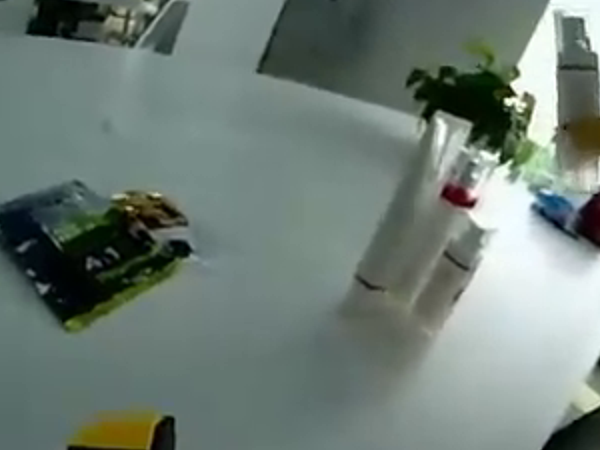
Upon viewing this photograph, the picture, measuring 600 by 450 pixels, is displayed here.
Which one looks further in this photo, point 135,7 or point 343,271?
point 135,7

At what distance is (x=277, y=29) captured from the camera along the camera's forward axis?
3759mm

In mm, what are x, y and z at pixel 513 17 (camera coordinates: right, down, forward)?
(1316, -1374, 2248)

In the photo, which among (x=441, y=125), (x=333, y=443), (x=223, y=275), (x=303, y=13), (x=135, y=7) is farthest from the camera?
(x=303, y=13)

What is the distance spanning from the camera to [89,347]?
237mm

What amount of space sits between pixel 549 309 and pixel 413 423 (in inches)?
14.30

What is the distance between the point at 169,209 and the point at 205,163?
143mm

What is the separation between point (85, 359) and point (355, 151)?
731 mm

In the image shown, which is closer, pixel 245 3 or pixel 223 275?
pixel 223 275

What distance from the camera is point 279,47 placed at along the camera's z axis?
12.284ft

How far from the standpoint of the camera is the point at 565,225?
3.270ft

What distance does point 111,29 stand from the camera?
10.038ft

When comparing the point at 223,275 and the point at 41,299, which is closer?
the point at 41,299

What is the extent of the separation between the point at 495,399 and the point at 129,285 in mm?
313

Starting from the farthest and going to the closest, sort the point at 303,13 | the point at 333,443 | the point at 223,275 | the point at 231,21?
the point at 303,13 > the point at 231,21 > the point at 223,275 > the point at 333,443

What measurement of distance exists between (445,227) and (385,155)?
60.7 centimetres

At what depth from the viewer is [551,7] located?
2063mm

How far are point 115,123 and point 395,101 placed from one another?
2.68m

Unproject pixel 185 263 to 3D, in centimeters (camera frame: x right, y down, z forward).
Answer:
(-9.8, 3.1, 34.9)

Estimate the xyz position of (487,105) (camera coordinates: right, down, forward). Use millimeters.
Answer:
(471, -314, 980)

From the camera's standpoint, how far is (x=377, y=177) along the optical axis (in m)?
0.76

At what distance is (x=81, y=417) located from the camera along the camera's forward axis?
0.19 meters

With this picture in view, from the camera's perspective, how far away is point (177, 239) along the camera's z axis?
371mm
